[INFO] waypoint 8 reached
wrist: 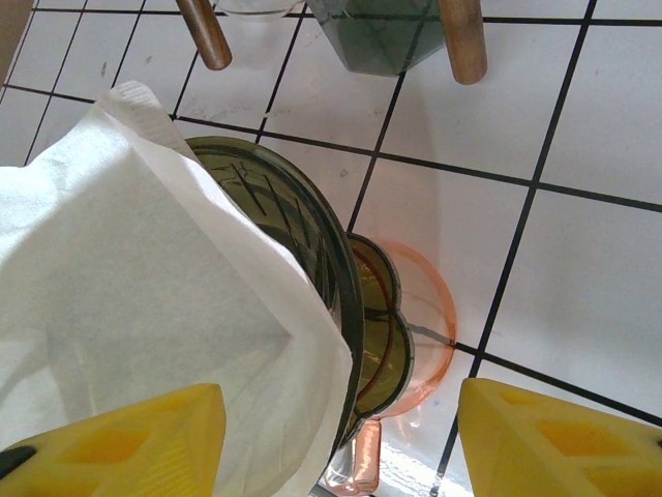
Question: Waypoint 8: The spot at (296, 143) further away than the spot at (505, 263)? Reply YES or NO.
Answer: YES

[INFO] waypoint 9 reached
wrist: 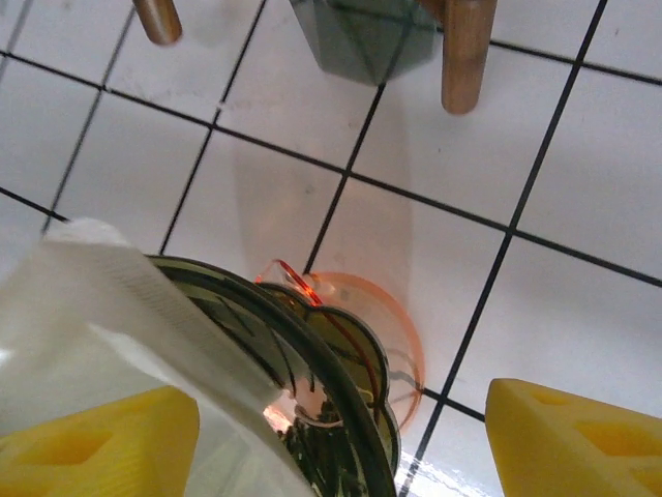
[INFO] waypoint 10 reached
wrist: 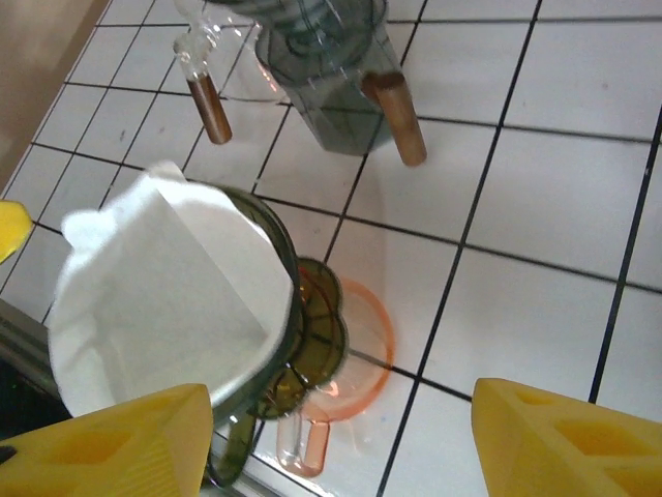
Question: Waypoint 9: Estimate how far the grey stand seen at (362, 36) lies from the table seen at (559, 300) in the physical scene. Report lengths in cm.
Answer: 17.2

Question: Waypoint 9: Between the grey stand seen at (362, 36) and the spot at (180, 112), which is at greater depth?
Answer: spot at (180, 112)

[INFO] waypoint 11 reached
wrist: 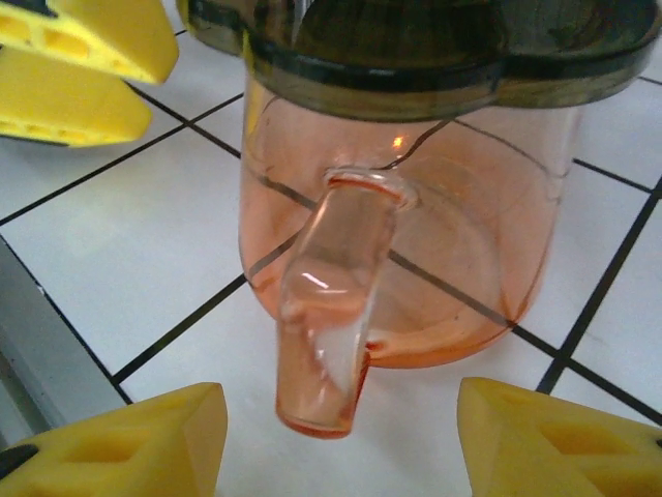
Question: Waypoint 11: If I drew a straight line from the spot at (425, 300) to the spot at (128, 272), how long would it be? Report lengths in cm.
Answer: 10.9

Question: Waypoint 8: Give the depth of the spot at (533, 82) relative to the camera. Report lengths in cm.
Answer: 23.9

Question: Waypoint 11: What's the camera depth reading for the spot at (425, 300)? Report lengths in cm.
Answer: 13.9

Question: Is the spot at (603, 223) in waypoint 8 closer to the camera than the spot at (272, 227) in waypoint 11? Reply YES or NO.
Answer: NO

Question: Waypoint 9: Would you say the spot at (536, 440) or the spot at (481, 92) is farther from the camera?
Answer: spot at (481, 92)

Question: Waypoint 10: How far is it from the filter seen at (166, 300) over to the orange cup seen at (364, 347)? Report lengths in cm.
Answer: 15.4

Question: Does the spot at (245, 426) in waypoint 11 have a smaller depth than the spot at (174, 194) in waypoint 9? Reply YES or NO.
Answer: YES

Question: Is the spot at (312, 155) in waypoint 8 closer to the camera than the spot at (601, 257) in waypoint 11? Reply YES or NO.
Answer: NO

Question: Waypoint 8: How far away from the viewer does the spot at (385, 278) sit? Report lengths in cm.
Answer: 16.3

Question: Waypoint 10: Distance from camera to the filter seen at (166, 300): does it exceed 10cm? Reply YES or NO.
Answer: YES

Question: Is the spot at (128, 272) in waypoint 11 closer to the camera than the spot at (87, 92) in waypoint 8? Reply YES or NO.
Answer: YES

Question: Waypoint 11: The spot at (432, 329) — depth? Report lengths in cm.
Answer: 13.2

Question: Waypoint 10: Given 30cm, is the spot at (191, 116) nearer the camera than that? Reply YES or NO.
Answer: NO

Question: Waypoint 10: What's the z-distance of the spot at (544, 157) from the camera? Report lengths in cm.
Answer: 29.4

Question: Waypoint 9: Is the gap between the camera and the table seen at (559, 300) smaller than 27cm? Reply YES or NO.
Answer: YES

